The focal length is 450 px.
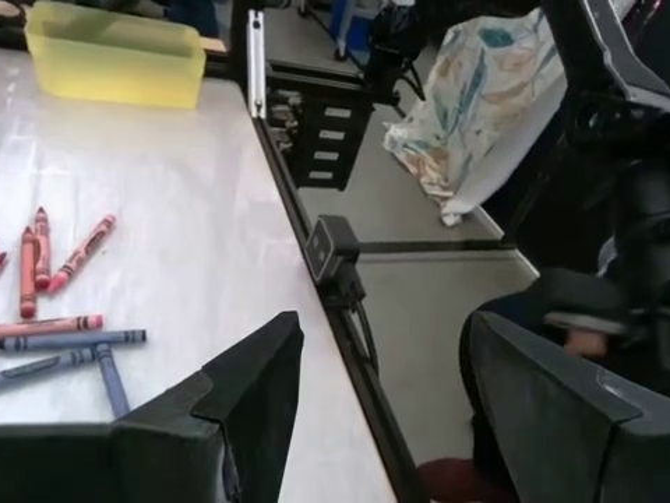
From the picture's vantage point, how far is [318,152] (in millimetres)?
806

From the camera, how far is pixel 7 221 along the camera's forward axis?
36.3cm

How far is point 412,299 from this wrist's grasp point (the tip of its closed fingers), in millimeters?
1782

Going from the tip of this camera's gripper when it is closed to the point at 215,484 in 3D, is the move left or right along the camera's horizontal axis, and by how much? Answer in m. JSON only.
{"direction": "left", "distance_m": 0.028}

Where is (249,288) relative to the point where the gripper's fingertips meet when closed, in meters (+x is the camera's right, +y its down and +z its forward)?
(-0.084, 0.011, 0.270)

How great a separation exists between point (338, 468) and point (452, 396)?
1.352 m

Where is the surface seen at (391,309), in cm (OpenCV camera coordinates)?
(22.3, 22.8, 177.3)

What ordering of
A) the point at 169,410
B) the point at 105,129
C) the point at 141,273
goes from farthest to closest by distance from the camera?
the point at 105,129
the point at 141,273
the point at 169,410

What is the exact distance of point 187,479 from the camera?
1.95 inches

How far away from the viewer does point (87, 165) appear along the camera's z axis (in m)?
0.444

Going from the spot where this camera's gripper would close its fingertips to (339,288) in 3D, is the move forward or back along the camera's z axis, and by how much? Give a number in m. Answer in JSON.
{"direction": "forward", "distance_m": 0.273}

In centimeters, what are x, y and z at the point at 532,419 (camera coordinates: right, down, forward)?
(3.4, 2.9, 7.7)

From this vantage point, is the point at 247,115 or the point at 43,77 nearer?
the point at 43,77

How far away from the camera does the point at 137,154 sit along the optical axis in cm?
48.2

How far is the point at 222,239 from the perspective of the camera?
416 millimetres

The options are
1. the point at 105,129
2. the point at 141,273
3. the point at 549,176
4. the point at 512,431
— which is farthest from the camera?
the point at 549,176

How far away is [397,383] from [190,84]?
3.934 feet

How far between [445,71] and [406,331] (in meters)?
1.583

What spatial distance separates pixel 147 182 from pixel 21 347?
0.698 feet

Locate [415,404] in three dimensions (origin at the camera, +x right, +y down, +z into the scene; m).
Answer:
(0.261, 0.496, 1.453)

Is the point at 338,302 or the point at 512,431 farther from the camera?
the point at 338,302

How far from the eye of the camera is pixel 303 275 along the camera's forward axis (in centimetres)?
40.8

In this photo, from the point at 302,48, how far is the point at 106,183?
2.904 m

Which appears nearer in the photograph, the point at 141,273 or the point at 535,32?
the point at 141,273

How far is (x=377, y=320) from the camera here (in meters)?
1.700

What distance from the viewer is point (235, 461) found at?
63mm

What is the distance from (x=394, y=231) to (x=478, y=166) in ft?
1.761
